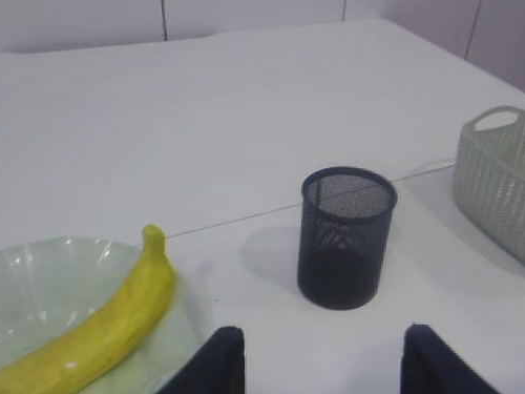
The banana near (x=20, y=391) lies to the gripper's left.
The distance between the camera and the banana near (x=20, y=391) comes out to 13.6 inches.
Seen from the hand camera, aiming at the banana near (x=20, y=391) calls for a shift down.
